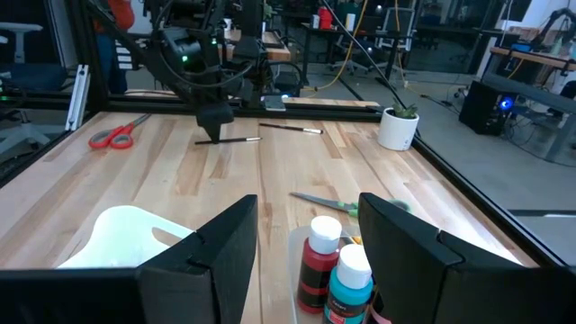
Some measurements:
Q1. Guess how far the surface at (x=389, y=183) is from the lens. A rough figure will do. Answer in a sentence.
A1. That's 52 centimetres.

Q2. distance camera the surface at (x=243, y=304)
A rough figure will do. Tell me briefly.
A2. Close to 9 centimetres.

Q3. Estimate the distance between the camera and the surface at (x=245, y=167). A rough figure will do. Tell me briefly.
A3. 52 centimetres.

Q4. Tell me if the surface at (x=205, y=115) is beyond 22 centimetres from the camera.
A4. yes

